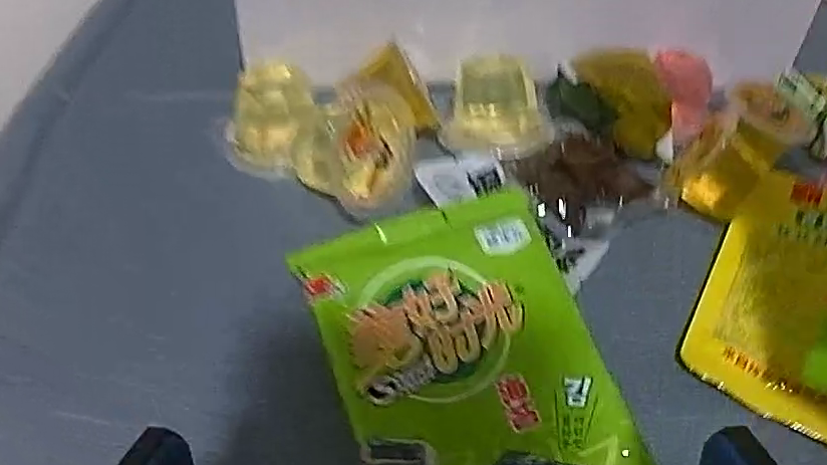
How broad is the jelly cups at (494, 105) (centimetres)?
3.8 centimetres or so.
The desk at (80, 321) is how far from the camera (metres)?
Approximately 0.180 metres.
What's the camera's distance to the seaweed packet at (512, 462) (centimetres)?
Around 14.7 centimetres.
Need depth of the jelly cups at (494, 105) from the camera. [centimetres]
The depth is 23.4 centimetres.
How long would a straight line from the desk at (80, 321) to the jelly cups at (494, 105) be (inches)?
Roughly 6.7 inches.
